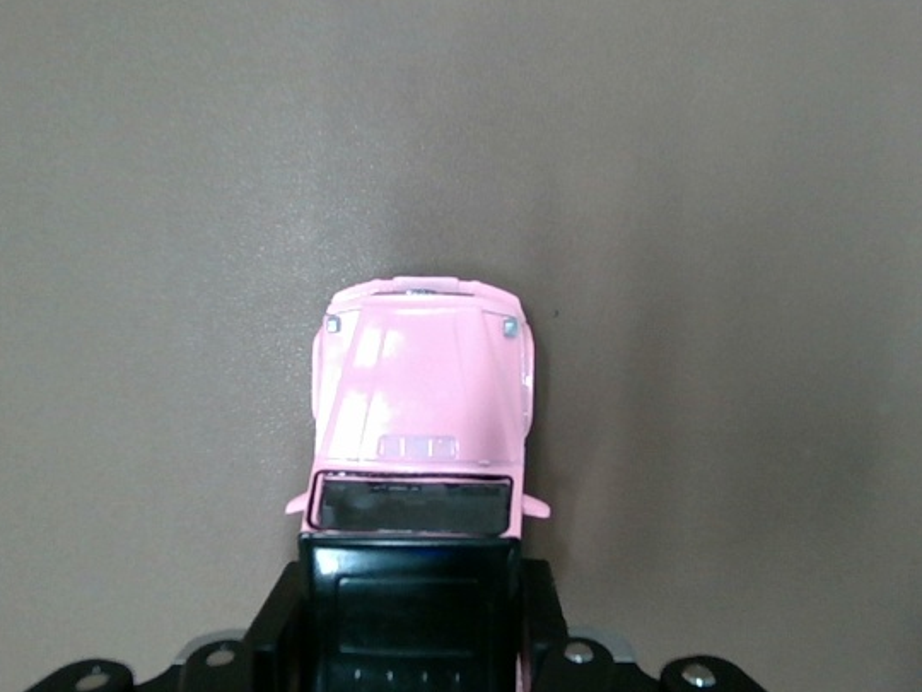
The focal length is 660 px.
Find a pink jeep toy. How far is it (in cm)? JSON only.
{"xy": [420, 357], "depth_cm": 14.4}
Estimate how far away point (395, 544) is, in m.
0.13
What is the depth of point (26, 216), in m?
0.17
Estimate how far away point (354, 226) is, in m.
0.17
